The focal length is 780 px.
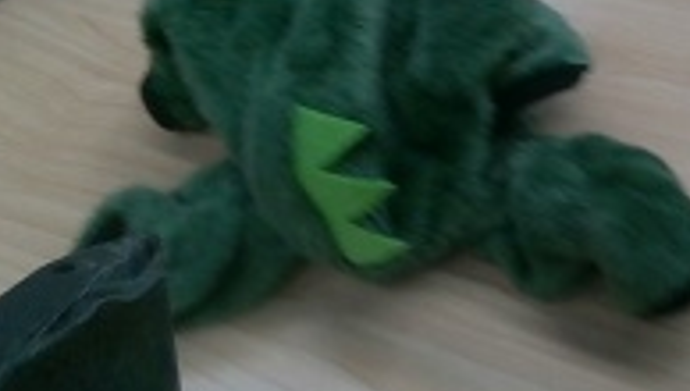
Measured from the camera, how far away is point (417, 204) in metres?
0.228

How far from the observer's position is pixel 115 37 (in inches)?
14.48

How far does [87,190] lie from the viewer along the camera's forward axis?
11.65 inches

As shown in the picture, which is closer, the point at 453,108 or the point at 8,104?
the point at 453,108

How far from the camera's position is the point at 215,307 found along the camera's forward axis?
239mm

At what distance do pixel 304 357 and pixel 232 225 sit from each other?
4.3 cm

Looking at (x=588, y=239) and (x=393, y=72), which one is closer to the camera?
(x=588, y=239)

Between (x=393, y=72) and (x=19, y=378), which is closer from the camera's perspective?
(x=19, y=378)

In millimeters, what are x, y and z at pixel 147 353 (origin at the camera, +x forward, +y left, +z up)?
(84, 20, -16)

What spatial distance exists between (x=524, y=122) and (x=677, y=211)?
0.100 m

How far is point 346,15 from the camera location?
0.227 meters

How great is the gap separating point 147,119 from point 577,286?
7.18 inches

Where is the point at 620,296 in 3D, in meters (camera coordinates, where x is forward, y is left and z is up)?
(0.199, -0.074, -0.027)

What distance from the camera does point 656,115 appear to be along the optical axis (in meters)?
0.275

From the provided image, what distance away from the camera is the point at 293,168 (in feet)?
0.713

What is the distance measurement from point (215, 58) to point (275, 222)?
5.7cm

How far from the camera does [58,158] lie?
312mm
